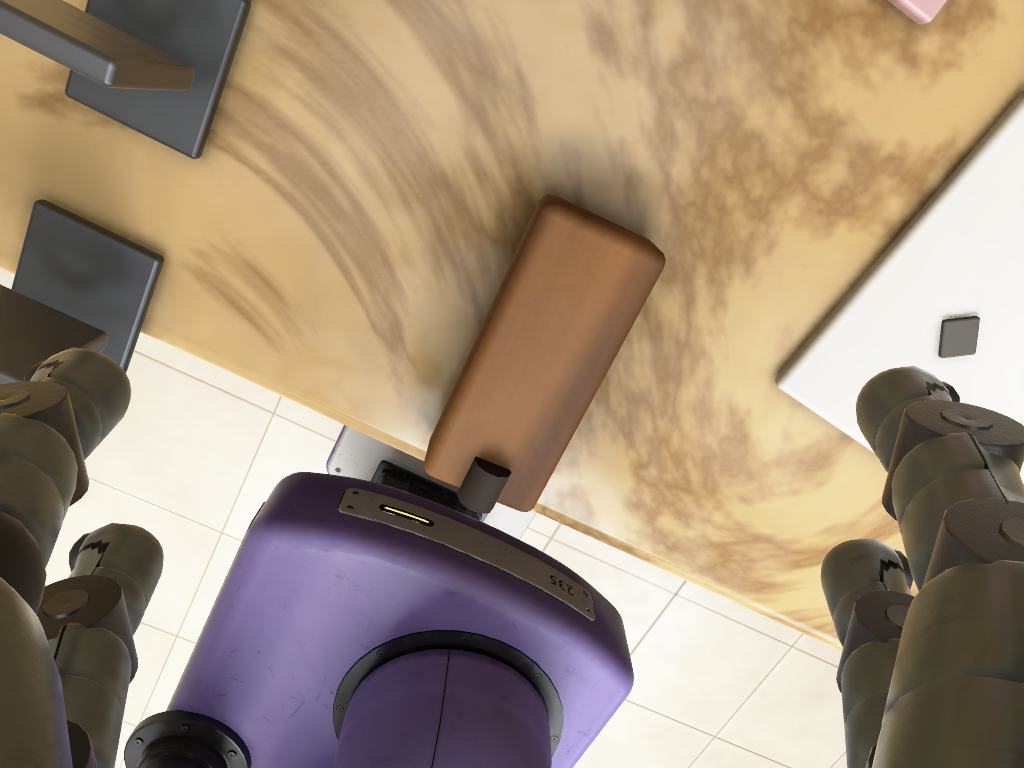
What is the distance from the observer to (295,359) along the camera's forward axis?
295 mm

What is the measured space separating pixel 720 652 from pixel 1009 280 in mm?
1434

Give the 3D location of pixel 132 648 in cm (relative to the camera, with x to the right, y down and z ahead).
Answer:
(-6.6, 4.6, 12.2)

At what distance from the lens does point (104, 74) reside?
183mm

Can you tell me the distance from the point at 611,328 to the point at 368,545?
0.260 m

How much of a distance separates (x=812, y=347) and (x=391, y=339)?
0.568ft

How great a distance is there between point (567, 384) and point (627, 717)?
1.563 meters

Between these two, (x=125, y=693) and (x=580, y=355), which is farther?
(x=580, y=355)

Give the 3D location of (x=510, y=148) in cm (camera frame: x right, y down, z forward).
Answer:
(-0.1, -8.9, 26.3)

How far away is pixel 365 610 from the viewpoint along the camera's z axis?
462 mm

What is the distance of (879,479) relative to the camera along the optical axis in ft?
1.035

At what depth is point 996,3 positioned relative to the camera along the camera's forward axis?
24.5 centimetres

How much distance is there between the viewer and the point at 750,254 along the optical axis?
27.8 centimetres

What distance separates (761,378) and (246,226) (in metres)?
0.220

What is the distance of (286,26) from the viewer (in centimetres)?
24.8

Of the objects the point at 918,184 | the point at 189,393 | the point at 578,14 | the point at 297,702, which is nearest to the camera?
the point at 578,14

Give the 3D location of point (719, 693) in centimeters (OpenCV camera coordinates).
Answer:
(46.9, 70.0, 157.8)

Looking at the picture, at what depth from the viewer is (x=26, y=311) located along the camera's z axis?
0.247m

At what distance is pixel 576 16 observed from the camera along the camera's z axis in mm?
247

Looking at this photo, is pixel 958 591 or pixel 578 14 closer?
pixel 958 591

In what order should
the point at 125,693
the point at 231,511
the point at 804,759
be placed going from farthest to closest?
the point at 804,759 → the point at 231,511 → the point at 125,693

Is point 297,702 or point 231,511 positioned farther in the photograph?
point 231,511

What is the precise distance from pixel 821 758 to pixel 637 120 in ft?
6.028
